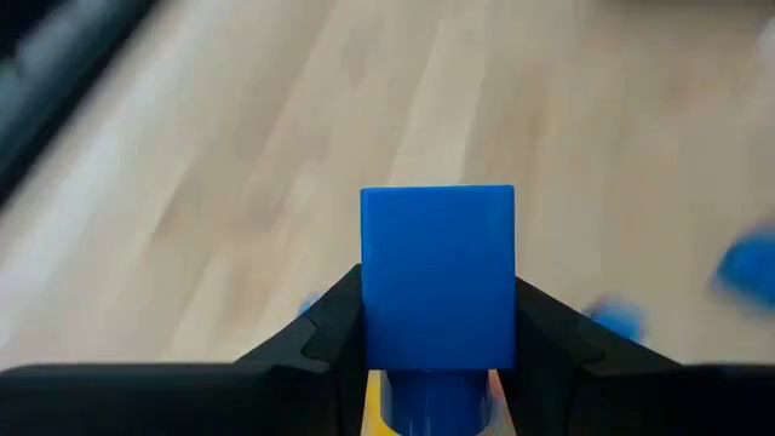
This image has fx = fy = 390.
What's the grasp width for the blue block at <437, 230>, in centimeters?
around 3.2 centimetres

What's the z-distance of the blue block at <437, 230> from the camera, in centimeters?
around 8.3 centimetres

